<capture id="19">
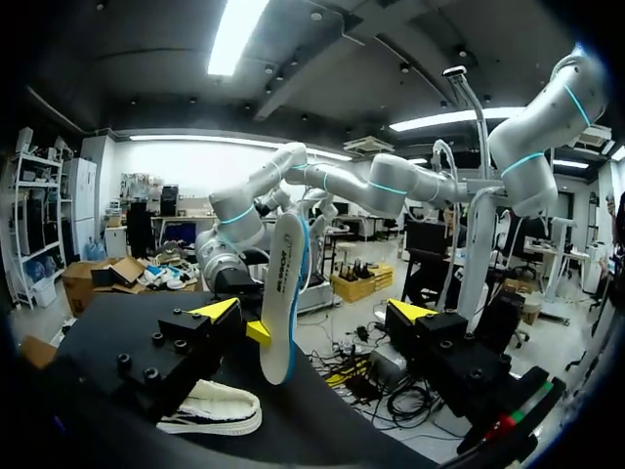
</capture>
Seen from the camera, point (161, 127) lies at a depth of 3.02 m.
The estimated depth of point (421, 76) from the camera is 2.42 m.
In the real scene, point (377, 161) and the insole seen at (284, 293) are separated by 0.45 m, point to point.
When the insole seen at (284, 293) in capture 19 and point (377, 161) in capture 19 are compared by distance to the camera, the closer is the insole seen at (284, 293) in capture 19.
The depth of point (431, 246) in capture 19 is 1.33 m.
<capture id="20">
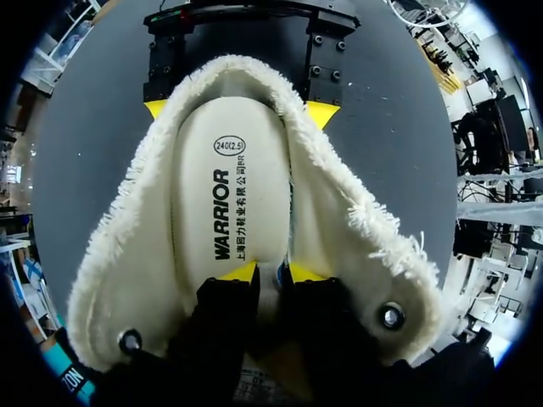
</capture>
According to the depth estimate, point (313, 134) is 0.07 m from the camera.
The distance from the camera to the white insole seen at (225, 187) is 0.09 m.
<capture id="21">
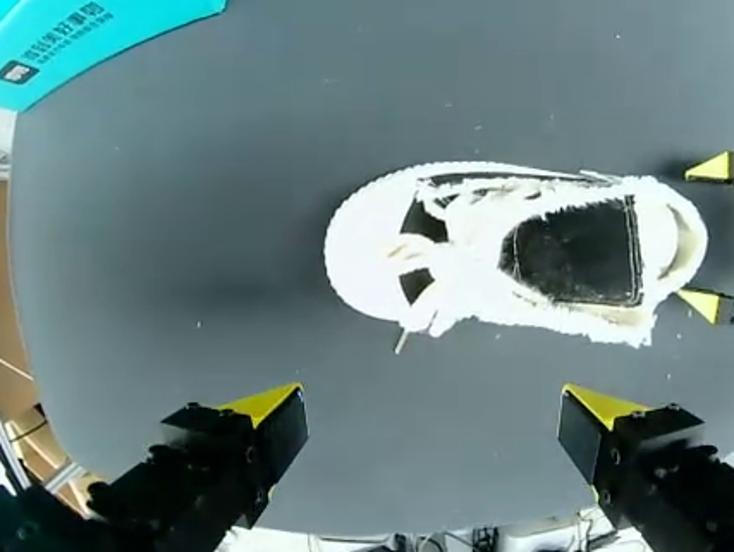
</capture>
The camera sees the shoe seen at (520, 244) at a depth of 0.16 m.
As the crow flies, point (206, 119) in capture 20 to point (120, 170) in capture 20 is 0.09 m.
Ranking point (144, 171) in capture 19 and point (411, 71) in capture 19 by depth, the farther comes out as point (144, 171) in capture 19.
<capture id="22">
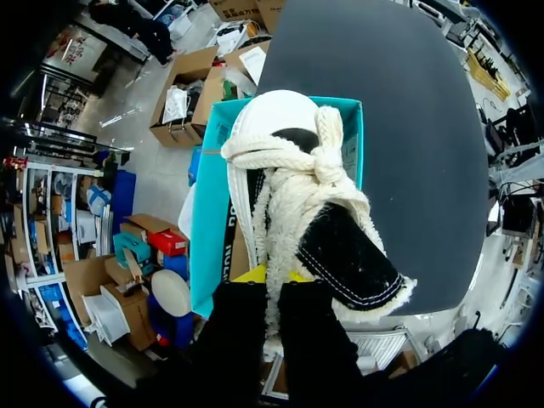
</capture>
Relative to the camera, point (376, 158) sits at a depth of 0.31 m.
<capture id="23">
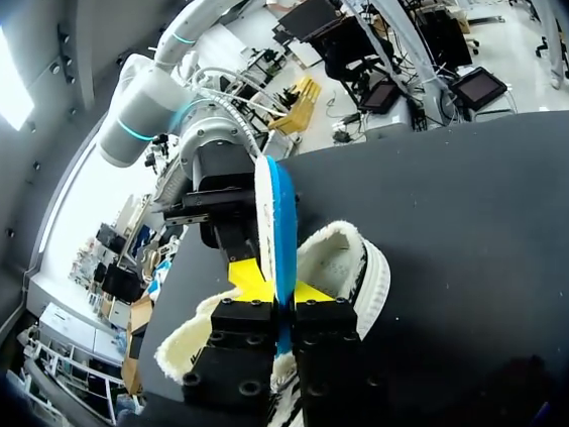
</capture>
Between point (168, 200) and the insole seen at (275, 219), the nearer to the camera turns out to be the insole seen at (275, 219).
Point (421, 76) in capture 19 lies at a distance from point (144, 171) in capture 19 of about 5.81 m.
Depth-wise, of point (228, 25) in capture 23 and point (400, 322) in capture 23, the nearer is point (400, 322) in capture 23.
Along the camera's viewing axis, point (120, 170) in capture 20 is 0.10 m out.
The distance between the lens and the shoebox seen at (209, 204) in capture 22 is 0.27 m.
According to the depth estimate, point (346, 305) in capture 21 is 0.26 m from the camera.
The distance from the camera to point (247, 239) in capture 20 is 0.10 m.
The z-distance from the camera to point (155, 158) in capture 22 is 1.44 m.
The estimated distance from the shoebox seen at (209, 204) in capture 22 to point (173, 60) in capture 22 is 2.51 m.
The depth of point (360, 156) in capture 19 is 5.92 m.
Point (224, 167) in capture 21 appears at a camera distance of 0.25 m.
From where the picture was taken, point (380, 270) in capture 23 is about 0.14 m away.
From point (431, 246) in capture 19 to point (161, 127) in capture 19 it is 4.91 m.
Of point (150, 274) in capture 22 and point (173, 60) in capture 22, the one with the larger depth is point (173, 60) in capture 22.
